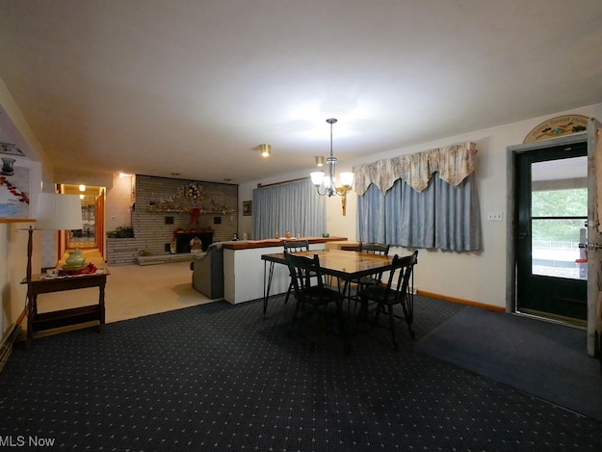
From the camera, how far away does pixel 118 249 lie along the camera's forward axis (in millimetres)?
6556

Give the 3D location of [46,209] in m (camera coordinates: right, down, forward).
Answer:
(-2.18, -0.14, 2.30)

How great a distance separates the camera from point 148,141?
3793 mm

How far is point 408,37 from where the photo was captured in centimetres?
162

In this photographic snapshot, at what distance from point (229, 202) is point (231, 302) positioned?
5.23 m

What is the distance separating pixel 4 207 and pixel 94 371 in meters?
3.09

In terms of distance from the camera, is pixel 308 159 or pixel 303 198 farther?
pixel 303 198

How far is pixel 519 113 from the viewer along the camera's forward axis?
111 inches

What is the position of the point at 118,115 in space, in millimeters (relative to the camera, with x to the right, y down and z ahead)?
(-1945, -1186, 2854)

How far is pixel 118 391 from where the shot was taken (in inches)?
68.2

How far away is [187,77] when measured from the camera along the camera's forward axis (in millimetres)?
2107

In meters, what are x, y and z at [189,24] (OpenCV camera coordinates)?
(-0.64, -1.16, 1.53)

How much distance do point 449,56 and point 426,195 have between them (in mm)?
2244

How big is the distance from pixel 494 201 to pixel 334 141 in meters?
2.17

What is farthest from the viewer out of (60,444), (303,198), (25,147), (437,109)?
(303,198)

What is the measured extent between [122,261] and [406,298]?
22.1 feet

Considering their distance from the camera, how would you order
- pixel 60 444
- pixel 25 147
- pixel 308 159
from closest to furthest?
1. pixel 60 444
2. pixel 25 147
3. pixel 308 159

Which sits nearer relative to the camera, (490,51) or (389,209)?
(490,51)

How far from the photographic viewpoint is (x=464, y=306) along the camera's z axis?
340cm

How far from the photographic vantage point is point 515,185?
10.5 feet

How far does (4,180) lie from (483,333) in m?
6.04

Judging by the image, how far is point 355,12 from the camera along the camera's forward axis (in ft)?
4.67

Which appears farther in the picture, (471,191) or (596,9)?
(471,191)
